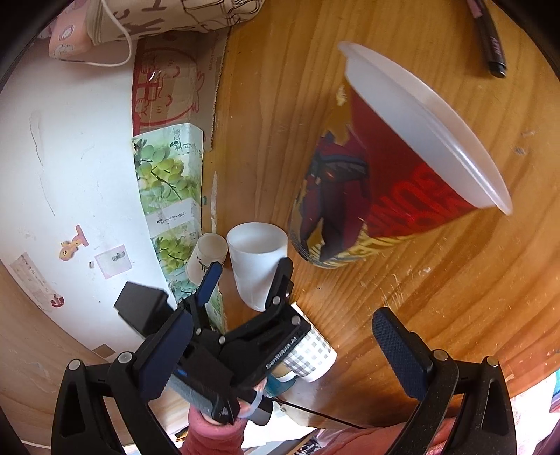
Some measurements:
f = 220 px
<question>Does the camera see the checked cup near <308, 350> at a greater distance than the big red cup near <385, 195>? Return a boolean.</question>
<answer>true</answer>
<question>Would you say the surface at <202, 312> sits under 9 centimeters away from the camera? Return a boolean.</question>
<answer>false</answer>
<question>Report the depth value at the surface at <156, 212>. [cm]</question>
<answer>~35.2 centimeters</answer>
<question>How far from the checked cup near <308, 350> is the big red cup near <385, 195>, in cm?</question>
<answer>~19.9 centimeters</answer>
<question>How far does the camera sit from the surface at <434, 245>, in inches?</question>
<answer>~4.6 inches</answer>
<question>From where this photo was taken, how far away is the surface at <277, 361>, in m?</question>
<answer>~0.146 meters</answer>
